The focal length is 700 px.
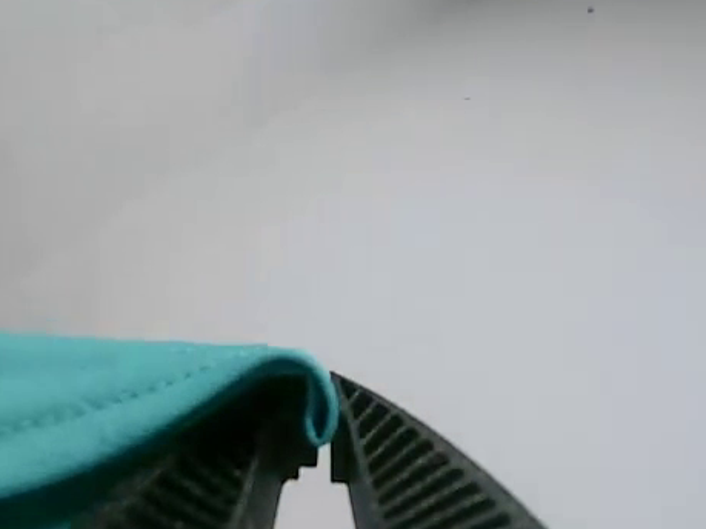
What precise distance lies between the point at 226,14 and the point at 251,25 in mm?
43

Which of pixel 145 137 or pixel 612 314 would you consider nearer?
pixel 612 314

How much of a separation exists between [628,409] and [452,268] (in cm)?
24.1

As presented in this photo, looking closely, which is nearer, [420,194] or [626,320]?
[626,320]

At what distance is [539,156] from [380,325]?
0.876 ft

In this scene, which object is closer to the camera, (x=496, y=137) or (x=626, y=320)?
(x=626, y=320)

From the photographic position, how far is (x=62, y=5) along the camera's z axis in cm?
103.6

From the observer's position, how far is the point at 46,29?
1040mm

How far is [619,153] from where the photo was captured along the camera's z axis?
704 mm

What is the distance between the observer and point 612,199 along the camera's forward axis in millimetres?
656

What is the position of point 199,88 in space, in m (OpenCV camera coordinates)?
(-0.252, -0.289, 1.148)

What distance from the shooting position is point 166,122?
3.754 ft

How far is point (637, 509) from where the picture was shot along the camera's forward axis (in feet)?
1.415

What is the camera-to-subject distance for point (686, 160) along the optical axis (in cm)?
64.9

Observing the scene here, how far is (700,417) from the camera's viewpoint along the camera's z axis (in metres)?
0.456

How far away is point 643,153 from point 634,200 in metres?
0.074

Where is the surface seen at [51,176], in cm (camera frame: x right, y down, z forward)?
(-47.2, -13.9, 110.2)

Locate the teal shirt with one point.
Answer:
(14, 395)
